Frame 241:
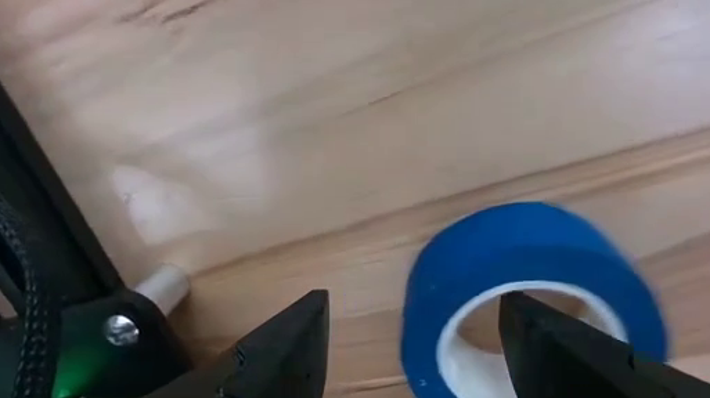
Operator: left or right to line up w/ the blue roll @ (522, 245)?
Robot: right
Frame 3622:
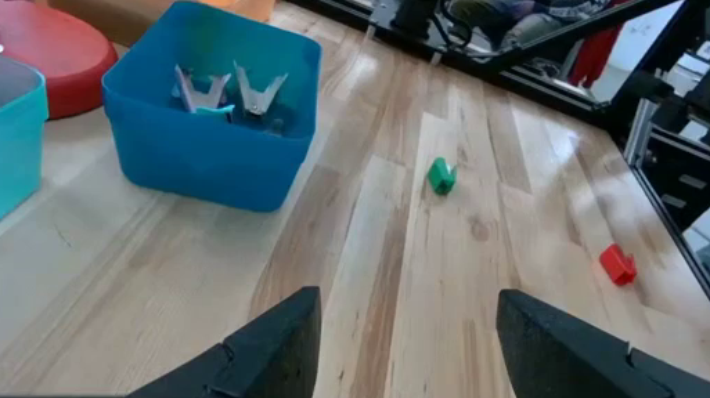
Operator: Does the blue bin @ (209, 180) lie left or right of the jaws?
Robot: left
